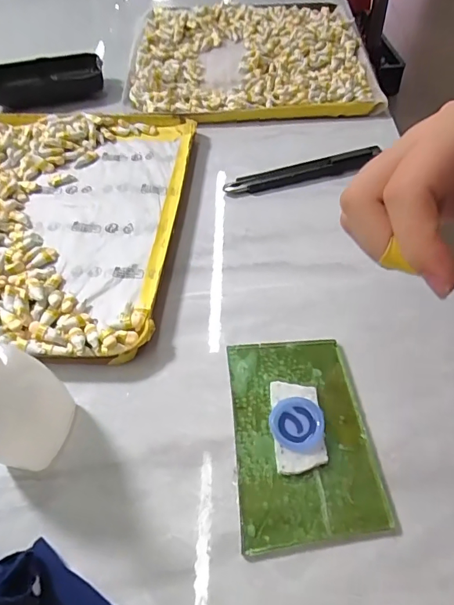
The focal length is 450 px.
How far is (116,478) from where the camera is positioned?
227mm

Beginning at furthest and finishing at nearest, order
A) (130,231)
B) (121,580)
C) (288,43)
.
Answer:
(288,43), (130,231), (121,580)

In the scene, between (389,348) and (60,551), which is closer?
(60,551)

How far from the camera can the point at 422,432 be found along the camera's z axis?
227 millimetres

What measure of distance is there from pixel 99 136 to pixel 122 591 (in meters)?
0.337

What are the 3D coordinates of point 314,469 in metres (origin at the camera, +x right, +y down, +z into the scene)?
(0.042, 0.080, 0.217)

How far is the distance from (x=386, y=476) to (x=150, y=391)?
13.0 centimetres

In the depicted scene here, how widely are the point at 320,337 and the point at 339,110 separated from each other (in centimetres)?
23.9

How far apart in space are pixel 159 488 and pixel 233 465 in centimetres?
3.7

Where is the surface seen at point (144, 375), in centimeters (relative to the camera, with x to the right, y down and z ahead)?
(-4.6, 4.1, 26.2)

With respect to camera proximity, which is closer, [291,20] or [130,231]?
[130,231]

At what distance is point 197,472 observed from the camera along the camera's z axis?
0.742ft

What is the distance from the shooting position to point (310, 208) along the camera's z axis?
1.108 ft

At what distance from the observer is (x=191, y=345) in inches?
10.71

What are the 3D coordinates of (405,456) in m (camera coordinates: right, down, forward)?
(0.089, 0.076, 0.222)

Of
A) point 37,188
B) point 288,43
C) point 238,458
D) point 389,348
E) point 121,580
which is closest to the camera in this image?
point 121,580

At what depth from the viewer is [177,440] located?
236 mm

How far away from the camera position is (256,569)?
0.199 meters

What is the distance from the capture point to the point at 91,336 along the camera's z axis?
10.55 inches

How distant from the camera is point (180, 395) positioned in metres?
0.252

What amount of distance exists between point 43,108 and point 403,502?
0.452m

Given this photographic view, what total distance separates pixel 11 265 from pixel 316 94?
0.962 ft

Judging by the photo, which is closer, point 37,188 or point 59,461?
point 59,461
